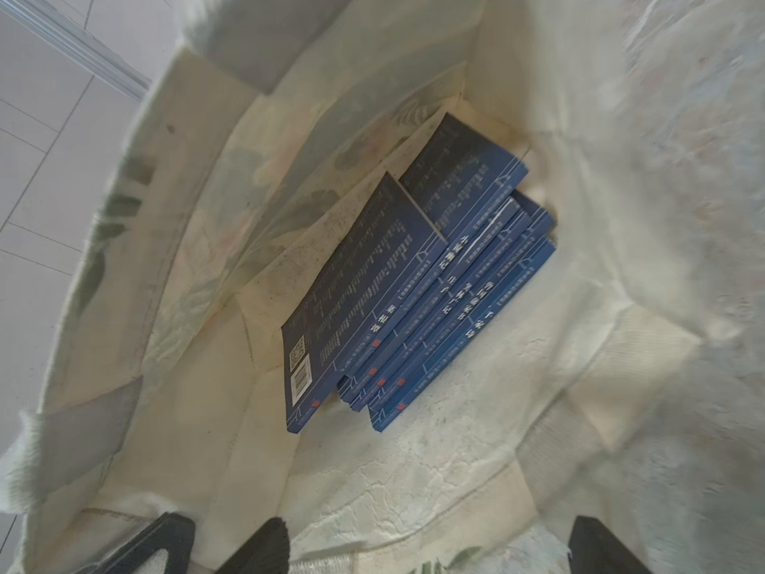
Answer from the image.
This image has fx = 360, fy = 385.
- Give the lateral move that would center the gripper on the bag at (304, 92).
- left: 1.8 inches
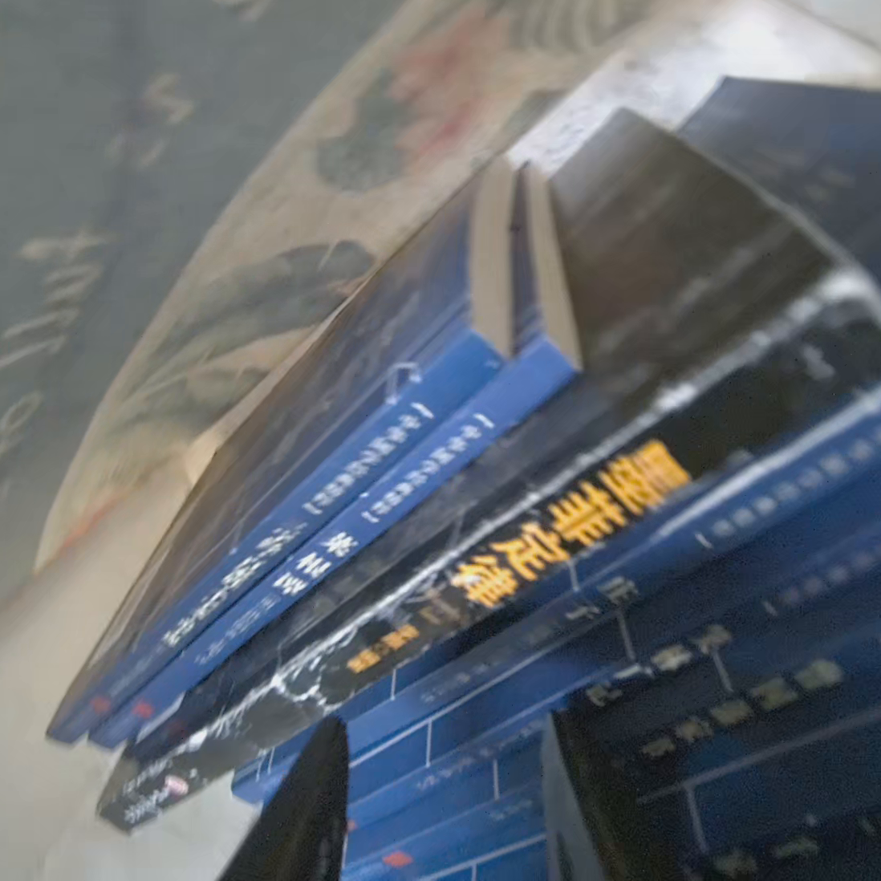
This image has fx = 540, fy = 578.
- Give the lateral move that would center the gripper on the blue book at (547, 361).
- right: 0.5 inches
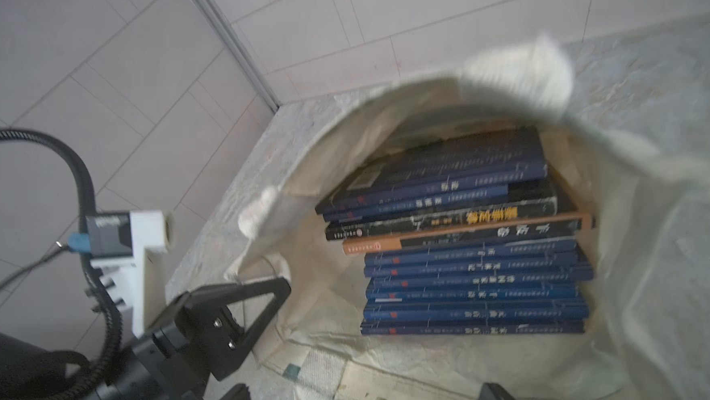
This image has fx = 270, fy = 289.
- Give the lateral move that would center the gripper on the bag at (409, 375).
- right: 1.4 inches
